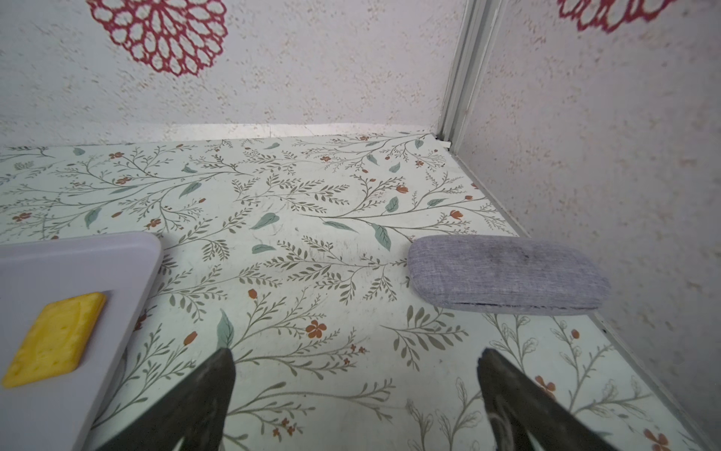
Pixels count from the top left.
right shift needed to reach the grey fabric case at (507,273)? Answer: Yes.
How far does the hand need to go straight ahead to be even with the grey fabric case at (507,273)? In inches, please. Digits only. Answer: 3.8
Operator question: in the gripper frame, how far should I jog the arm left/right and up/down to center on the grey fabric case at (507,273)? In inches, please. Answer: right: 4.5, then down: 1.3
